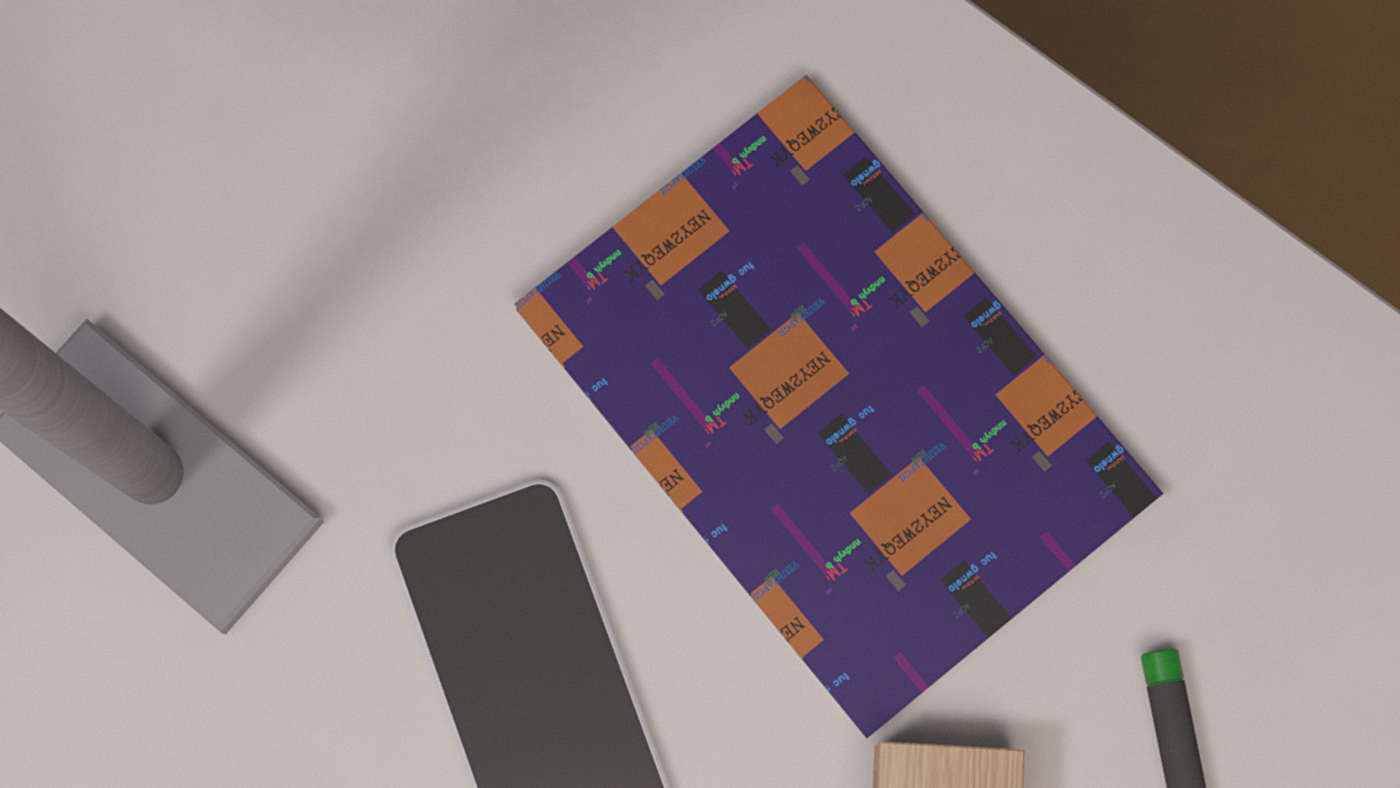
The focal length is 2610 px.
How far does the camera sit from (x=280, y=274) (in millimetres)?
1070

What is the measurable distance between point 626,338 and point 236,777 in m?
0.234

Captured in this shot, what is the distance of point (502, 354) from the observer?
1064mm

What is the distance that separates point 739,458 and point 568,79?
0.580 feet

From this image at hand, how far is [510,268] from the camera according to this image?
42.16 inches

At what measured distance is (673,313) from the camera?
105.6cm

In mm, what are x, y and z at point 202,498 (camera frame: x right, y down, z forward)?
(-198, 42, 1038)

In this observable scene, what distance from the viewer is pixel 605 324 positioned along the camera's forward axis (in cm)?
105.5

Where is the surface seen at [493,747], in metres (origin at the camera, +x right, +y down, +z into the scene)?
(-0.081, 0.139, 1.027)

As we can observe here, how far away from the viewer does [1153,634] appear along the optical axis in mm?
1043

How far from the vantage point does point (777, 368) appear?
41.41 inches

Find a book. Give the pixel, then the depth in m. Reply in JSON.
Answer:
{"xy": [837, 404], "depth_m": 1.049}

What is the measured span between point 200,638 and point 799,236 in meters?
0.291

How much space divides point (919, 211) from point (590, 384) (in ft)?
0.498

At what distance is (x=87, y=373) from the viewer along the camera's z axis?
104.7 centimetres
